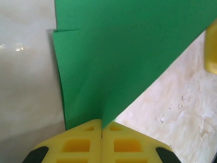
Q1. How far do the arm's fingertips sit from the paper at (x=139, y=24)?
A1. Distance from the claw tips to the paper at (x=139, y=24) is estimated at 2.3in.

